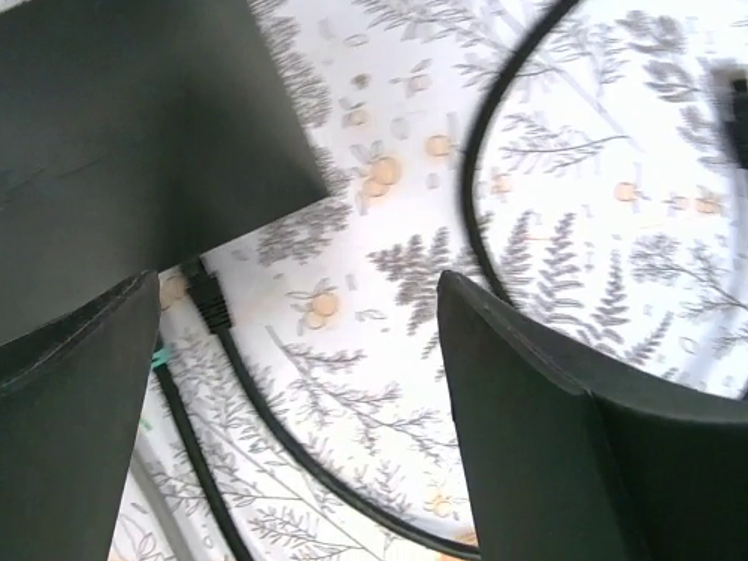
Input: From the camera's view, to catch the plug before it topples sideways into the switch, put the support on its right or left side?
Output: left
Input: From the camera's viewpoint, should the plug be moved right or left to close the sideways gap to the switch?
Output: left
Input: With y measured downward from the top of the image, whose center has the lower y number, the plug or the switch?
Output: the switch
